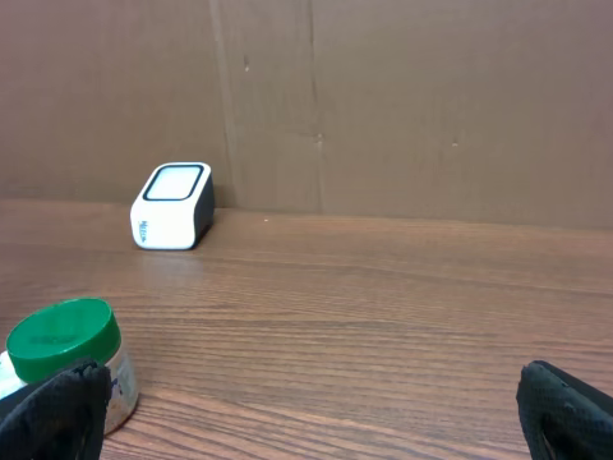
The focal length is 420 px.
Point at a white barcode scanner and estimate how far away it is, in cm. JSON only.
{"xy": [174, 206], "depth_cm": 54.9}
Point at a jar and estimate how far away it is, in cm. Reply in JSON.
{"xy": [68, 332], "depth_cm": 27.8}
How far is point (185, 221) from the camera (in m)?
0.55
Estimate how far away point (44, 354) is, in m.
0.26
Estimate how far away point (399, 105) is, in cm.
56.4
